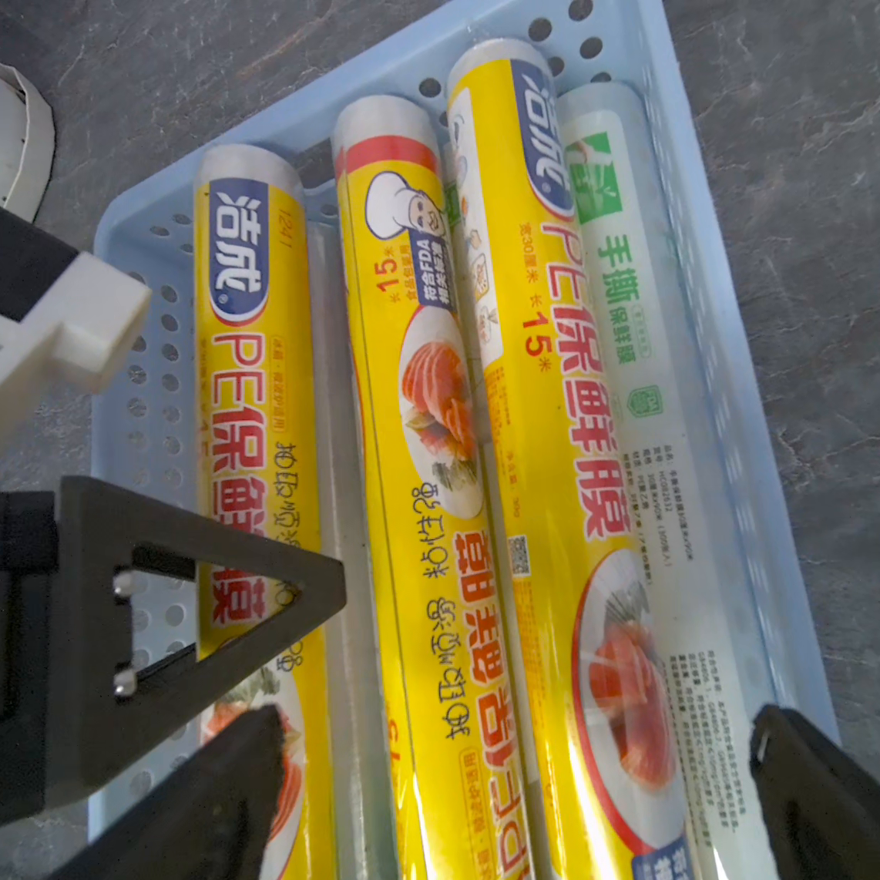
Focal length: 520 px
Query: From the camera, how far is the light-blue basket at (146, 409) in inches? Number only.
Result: 9.3
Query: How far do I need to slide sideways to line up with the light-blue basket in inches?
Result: left: 6.8
